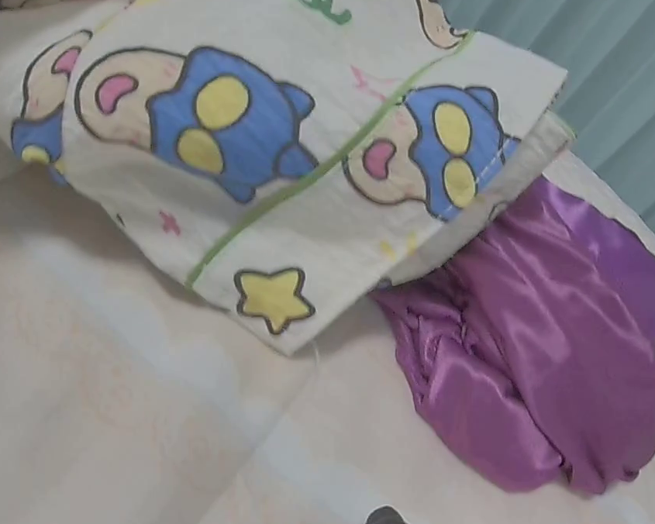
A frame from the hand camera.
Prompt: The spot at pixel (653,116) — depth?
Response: 0.999 metres

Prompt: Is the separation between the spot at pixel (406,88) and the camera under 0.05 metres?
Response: no

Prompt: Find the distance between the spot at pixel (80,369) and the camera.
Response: 0.096 metres

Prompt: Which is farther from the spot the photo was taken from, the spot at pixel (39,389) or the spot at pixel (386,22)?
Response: the spot at pixel (386,22)

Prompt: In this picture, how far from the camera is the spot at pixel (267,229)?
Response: 0.115 metres

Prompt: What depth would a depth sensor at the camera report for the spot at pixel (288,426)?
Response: 0.109 metres

